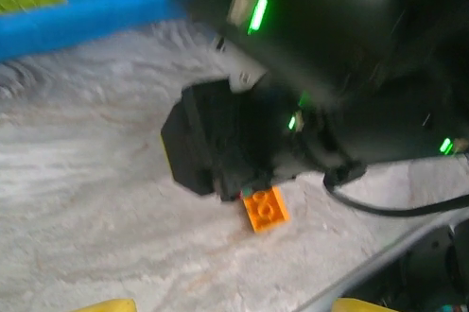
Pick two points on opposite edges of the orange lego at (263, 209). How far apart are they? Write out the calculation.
True span ≈ 3.4 cm
Edges: (249, 215), (283, 203)
Span in pixels = √((283 - 249)² + (215 - 203)²) = 36 px
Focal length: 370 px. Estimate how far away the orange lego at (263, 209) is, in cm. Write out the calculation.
Distance from the camera = focal length · true span / span in pixels = 370 · 3.4 / 36 = 34.9 cm
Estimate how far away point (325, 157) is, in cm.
16.6
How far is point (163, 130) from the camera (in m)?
0.244
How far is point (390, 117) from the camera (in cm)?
13.2
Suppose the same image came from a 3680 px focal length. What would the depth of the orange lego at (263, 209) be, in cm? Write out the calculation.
Distance from the camera = focal length · true span / span in pixels = 3680 · 3.4 / 36 = 347.6 cm
